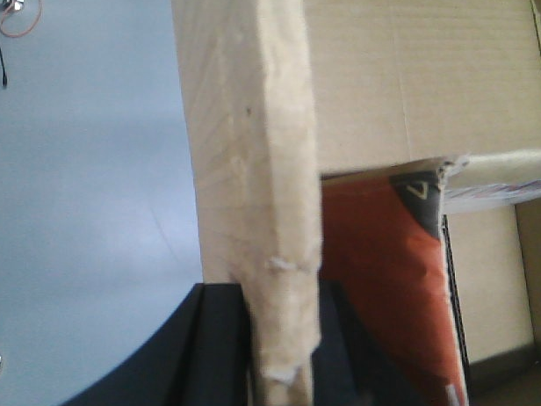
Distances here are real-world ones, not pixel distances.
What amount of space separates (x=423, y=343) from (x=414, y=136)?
19.0cm

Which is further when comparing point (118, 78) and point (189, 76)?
point (118, 78)

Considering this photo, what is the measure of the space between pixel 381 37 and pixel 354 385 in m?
0.276

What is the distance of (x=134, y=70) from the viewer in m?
1.450

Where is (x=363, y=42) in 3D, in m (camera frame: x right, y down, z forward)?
(0.064, -0.111, 0.299)

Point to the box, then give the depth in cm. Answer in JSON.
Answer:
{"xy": [244, 126], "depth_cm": 9.9}

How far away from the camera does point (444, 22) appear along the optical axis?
1.054ft

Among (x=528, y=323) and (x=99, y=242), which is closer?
(x=528, y=323)

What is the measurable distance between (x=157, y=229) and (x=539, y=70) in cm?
113.9

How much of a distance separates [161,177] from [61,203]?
0.305m

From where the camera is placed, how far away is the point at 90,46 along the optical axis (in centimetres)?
142.9

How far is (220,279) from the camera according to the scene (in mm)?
145

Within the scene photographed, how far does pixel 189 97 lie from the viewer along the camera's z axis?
18.9 cm

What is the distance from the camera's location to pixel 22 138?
1297 millimetres

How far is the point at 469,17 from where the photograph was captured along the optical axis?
0.327 meters

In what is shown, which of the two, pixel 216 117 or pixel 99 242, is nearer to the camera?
pixel 216 117

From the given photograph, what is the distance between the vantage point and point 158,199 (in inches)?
53.69

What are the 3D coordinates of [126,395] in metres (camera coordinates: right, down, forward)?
(-0.024, 0.031, 0.072)
